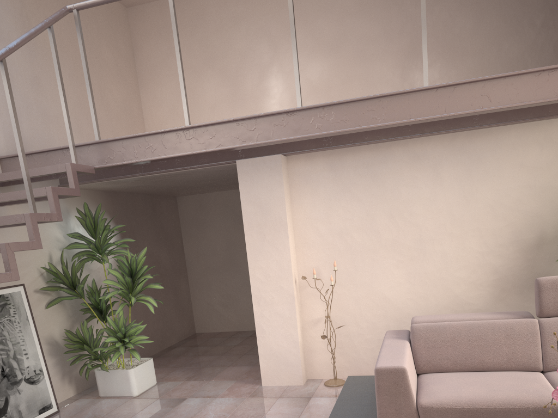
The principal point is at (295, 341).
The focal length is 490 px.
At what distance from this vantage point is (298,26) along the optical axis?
567 cm

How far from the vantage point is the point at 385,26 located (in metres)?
5.46

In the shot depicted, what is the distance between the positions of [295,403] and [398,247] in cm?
159

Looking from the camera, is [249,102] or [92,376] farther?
[249,102]

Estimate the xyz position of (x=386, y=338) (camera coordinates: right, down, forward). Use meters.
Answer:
(0.64, -0.02, 3.50)

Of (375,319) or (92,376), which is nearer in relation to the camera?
(375,319)

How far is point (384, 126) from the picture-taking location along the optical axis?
3.37m

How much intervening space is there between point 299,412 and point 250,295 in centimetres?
363

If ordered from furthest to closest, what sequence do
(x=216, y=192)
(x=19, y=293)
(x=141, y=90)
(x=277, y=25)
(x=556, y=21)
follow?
(x=216, y=192)
(x=141, y=90)
(x=277, y=25)
(x=556, y=21)
(x=19, y=293)

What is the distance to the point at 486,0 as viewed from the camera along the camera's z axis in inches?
204

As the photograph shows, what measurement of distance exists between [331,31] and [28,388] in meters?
4.94

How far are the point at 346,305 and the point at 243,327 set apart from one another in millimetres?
3174

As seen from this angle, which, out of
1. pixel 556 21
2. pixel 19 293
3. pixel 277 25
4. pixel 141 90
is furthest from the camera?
pixel 141 90

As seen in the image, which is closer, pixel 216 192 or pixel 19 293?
pixel 19 293

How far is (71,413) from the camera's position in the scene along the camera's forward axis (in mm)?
4409

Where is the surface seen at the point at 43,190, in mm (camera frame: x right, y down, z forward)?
(-1787, -1068, 3497)

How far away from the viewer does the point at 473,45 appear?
5.30 m

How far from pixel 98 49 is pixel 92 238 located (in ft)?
7.83

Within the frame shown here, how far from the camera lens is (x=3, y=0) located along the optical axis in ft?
14.0

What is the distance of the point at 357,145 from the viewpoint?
4.08m

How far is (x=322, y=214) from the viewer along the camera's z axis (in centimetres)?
432

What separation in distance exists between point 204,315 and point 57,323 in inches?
114

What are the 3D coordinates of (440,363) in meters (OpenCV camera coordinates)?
(0.95, 0.15, 3.26)
